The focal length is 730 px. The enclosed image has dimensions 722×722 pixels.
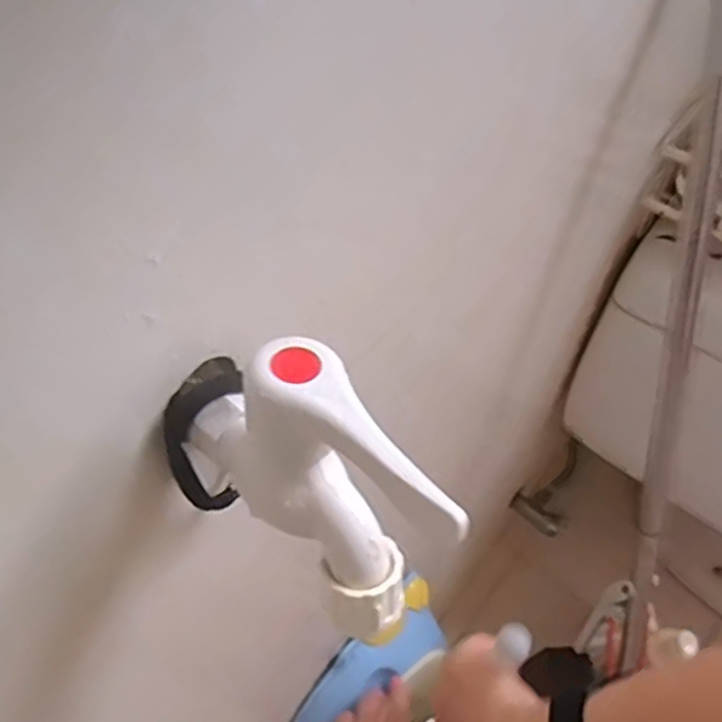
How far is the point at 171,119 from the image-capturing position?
1.008 meters

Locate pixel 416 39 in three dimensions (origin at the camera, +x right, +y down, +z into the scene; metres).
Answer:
(0.065, -0.380, 0.860)

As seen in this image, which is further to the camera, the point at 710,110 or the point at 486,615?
the point at 486,615

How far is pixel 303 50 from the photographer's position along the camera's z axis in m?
0.925

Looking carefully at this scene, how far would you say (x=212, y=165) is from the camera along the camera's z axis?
3.343 feet

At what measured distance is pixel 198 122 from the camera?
1003 millimetres

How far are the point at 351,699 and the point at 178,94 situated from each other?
0.786m

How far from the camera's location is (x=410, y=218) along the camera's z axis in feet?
3.250

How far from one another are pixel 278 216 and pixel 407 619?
1.994ft

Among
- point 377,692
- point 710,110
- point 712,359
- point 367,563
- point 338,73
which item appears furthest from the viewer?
point 338,73

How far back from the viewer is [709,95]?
1.488 feet

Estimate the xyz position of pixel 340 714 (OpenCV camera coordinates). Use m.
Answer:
(-0.016, 0.288, 0.594)

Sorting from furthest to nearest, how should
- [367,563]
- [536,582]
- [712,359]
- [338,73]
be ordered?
[536,582]
[338,73]
[712,359]
[367,563]

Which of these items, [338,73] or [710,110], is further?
[338,73]

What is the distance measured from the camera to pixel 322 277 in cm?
106.8

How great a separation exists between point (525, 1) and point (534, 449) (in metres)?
0.552

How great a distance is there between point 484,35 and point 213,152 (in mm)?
403

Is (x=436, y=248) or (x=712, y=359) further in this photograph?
(x=436, y=248)

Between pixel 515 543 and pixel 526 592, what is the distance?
0.077m

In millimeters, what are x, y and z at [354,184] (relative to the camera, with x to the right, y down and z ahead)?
(-9, -242, 996)

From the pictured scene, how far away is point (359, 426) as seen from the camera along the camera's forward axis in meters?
0.184

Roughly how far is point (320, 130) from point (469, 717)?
2.471 feet

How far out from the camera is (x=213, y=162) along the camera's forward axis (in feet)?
3.343
